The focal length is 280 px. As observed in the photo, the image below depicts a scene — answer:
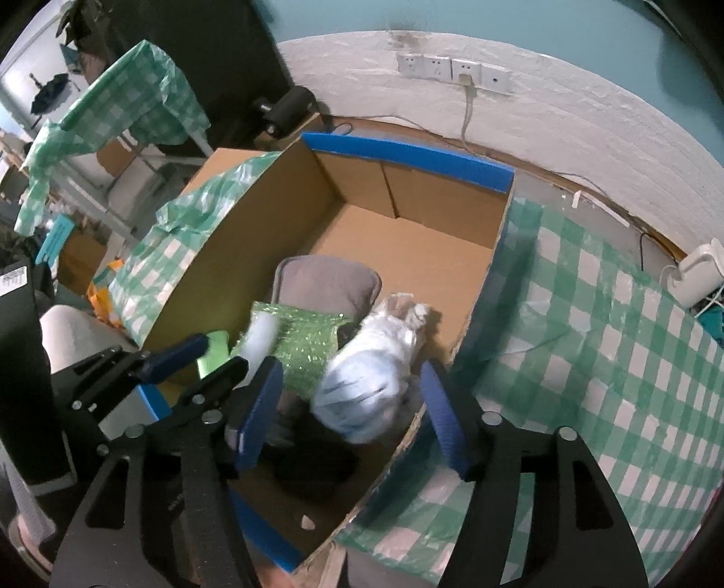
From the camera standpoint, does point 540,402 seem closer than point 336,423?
No

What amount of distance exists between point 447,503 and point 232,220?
0.328 meters

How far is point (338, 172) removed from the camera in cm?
29.6

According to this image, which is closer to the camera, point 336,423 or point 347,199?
point 336,423

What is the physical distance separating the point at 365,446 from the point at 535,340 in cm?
18.0

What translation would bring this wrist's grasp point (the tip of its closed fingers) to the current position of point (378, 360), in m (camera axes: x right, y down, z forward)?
(0.017, 0.006, 0.042)

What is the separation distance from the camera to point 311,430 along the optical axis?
225 millimetres

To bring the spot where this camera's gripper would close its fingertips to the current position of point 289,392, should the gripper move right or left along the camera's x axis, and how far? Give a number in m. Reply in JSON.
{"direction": "left", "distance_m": 0.048}

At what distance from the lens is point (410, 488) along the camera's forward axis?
0.627ft

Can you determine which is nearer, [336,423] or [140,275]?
[336,423]

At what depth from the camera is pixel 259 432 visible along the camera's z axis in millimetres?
80

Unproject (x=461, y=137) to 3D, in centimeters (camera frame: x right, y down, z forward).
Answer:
(36.9, -51.5, 76.7)

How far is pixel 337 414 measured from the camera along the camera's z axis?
0.163 metres

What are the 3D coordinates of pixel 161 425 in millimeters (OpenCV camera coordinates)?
(-68, 48, 76)

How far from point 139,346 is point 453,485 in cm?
47.0

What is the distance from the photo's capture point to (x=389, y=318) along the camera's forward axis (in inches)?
8.15

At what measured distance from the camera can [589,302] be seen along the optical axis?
215 mm

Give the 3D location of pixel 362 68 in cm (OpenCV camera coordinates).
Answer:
(4.2, -74.7, 70.8)

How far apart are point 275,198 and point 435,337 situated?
214mm

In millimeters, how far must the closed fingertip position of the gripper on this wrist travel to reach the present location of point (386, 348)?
59

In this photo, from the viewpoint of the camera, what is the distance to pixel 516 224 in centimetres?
26.3

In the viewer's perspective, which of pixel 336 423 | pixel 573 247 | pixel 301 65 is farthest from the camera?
pixel 301 65

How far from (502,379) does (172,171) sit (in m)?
1.792

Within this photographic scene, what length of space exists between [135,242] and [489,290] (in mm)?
803

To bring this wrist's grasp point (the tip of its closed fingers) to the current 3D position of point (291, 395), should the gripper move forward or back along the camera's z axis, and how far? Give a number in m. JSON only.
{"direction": "forward", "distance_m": 0.077}

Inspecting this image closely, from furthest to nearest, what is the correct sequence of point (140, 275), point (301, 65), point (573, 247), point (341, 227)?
point (301, 65), point (140, 275), point (341, 227), point (573, 247)

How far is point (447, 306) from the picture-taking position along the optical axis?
0.254 m
